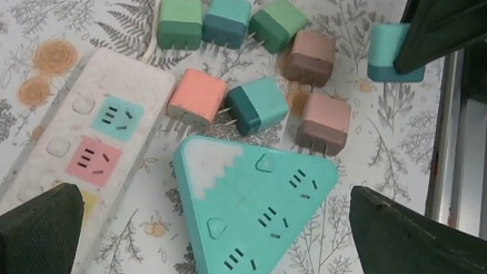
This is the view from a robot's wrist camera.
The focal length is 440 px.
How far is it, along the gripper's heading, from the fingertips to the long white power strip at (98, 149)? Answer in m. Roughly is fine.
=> The long white power strip at (98, 149) is 0.14 m ahead.
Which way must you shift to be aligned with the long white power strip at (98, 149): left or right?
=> left
